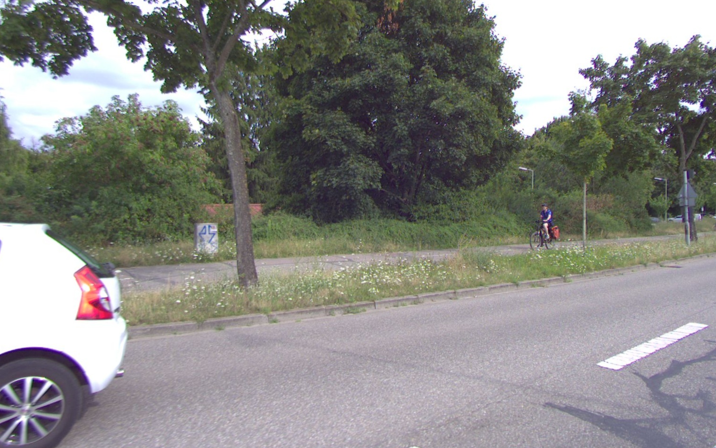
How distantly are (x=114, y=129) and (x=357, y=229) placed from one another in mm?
8338

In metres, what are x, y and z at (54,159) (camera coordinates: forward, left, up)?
(13.96, 9.15, 1.86)

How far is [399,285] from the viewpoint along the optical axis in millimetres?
9245

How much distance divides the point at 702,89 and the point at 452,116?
16886mm

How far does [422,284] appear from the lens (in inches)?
374

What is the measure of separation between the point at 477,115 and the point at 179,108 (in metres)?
10.7

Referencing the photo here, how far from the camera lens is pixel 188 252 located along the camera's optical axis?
13.1 meters

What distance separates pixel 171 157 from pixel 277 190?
461 centimetres

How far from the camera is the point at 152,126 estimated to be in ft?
46.5

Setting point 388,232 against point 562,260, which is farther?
point 388,232

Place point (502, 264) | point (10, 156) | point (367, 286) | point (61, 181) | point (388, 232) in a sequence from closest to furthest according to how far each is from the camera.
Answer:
point (367, 286)
point (502, 264)
point (61, 181)
point (388, 232)
point (10, 156)

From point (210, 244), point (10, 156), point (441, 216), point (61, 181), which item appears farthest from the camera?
point (10, 156)

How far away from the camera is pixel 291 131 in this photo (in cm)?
2053

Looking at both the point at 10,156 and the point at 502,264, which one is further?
the point at 10,156

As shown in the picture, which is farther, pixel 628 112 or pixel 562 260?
pixel 628 112

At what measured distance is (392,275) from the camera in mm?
10262

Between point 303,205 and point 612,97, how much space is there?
55.5ft

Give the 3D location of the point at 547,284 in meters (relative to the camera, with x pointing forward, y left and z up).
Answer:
(10.86, -4.35, -1.34)

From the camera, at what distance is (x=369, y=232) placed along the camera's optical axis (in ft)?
58.3

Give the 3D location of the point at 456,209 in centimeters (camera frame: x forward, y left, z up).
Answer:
(2059, -431, 61)

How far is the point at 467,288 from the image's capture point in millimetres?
9652

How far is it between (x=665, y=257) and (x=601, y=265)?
4454 mm

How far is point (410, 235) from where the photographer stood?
1852 cm
